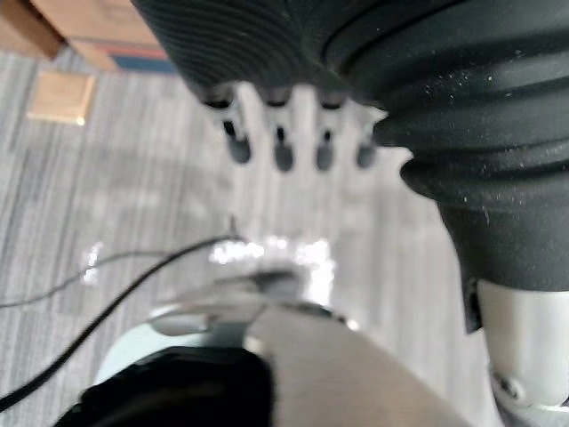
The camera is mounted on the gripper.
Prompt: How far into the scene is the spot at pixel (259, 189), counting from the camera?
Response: 61.1 centimeters

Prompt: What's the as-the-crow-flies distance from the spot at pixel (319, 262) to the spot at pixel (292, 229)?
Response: 9.6 centimeters

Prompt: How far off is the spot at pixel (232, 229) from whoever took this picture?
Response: 59.7 centimeters

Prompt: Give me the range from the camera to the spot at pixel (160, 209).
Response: 59.1 centimeters

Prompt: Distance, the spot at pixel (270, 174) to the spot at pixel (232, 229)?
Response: 15.1 centimeters

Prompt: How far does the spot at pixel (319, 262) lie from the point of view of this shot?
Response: 60.2 centimeters

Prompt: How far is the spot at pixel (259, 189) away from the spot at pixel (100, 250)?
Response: 36.0 centimeters

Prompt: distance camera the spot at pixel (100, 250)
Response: 57.1 centimeters

